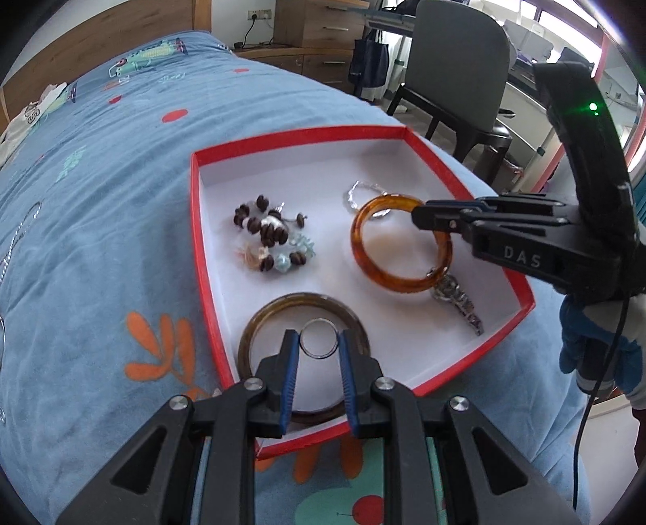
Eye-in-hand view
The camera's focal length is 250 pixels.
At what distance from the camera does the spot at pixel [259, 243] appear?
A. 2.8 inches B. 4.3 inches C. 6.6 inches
C.
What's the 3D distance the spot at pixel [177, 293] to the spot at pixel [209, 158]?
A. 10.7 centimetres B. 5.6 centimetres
A.
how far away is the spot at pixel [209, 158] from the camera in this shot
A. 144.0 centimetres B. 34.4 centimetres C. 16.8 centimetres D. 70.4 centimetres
C.
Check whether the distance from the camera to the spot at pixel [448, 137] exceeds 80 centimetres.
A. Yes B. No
A.
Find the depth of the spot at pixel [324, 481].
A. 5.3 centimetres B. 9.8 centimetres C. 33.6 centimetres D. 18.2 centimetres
B.
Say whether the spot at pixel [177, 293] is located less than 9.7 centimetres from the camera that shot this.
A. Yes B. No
B.
